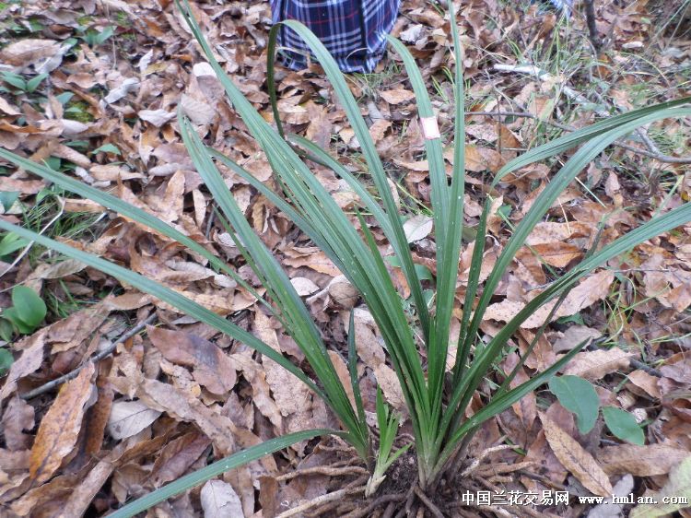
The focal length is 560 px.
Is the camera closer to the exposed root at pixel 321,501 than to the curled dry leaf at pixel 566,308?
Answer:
yes
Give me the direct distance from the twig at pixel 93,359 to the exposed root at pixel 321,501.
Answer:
31.3 cm
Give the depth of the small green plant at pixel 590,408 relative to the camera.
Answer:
54.0 cm
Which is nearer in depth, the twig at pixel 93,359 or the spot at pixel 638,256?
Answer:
the twig at pixel 93,359
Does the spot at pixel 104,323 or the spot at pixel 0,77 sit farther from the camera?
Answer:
the spot at pixel 0,77
